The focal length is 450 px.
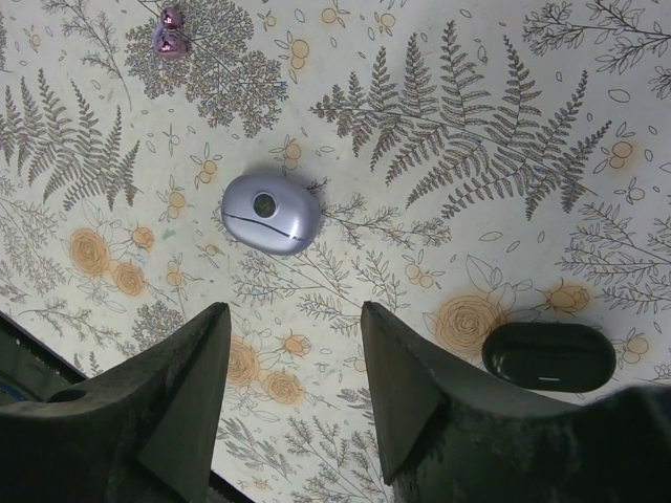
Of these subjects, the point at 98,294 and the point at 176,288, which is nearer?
the point at 176,288

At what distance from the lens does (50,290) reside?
0.370m

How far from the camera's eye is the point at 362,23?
0.842ft

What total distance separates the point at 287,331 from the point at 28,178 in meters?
0.244

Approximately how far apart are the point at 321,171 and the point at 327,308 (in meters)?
0.092

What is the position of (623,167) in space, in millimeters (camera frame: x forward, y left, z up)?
(245, -147, 43)

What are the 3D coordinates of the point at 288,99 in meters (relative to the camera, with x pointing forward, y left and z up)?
(0.277, 0.029, 0.093)

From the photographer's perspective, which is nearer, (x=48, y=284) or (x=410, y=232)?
(x=410, y=232)

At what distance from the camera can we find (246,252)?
0.312m

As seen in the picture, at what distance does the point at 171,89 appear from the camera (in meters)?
0.295

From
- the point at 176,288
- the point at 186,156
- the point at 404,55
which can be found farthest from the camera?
the point at 176,288

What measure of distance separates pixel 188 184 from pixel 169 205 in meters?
0.023

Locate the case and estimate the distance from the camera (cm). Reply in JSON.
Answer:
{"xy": [272, 213], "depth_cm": 26.9}

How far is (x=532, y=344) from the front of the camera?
26.0 centimetres

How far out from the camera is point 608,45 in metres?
0.233

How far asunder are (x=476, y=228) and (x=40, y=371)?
1.317ft

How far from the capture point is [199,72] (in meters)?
0.287

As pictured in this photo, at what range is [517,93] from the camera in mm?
247
